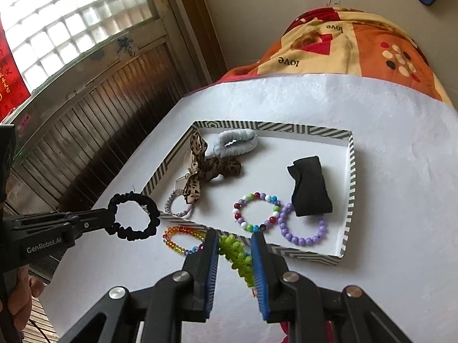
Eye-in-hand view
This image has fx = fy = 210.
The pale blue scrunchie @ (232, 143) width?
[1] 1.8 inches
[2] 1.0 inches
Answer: [1]
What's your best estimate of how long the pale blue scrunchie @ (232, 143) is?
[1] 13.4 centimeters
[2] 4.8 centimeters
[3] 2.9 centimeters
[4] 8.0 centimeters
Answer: [4]
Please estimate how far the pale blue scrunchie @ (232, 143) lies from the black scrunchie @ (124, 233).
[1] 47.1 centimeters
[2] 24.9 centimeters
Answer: [2]
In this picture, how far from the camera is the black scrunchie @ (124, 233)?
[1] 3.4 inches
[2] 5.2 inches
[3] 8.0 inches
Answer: [3]
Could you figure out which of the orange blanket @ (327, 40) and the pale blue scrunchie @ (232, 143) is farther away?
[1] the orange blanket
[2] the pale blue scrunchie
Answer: [1]
